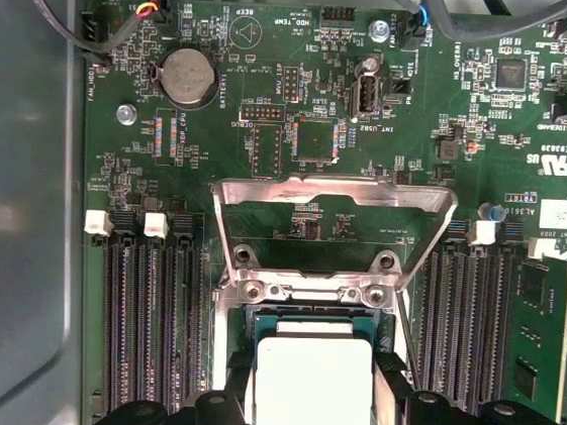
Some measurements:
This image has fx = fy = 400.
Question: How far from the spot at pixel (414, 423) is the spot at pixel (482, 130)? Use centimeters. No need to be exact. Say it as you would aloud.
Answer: eleven centimetres

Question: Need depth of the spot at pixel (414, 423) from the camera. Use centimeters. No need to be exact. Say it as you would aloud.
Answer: nine centimetres

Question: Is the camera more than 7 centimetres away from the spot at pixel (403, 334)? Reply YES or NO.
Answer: YES

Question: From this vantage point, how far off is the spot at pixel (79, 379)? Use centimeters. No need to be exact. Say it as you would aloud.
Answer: sixteen centimetres

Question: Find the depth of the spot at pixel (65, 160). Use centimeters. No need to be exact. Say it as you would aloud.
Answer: fifteen centimetres

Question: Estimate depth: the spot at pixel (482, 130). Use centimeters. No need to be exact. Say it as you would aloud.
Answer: fifteen centimetres

